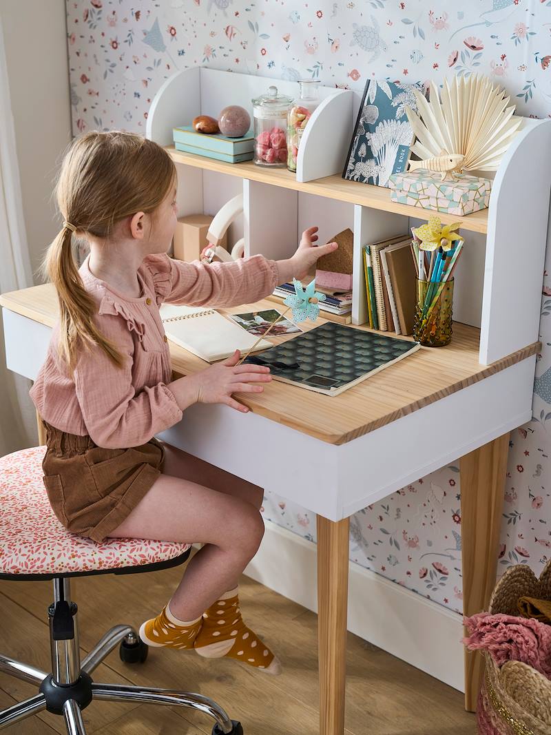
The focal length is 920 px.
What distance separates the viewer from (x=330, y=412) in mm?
1462

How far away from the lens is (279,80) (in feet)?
6.57

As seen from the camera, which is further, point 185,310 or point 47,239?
point 47,239

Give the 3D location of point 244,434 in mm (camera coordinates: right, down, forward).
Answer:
(-52, 114, 1564)

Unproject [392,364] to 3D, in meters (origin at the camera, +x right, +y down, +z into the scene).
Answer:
(0.21, 0.00, 1.64)

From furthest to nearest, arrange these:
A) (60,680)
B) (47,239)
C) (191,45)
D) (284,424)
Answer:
1. (47,239)
2. (191,45)
3. (60,680)
4. (284,424)

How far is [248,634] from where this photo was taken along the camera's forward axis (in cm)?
182

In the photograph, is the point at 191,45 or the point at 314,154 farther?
the point at 191,45

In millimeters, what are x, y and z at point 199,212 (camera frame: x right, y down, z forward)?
(-189, -385, 2275)

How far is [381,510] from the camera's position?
7.02 feet

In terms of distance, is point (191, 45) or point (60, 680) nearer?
point (60, 680)

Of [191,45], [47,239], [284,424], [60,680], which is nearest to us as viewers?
[284,424]

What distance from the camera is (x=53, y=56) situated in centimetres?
251

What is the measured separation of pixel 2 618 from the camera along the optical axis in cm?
224

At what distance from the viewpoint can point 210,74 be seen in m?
2.15

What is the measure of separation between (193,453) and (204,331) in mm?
255

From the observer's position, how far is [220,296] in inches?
72.9

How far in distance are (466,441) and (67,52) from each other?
5.31 ft

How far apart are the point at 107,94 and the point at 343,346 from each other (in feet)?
3.85

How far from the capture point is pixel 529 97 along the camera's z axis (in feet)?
5.34

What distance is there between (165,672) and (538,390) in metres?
1.04

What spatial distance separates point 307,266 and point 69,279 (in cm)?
56

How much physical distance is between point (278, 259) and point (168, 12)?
68 centimetres
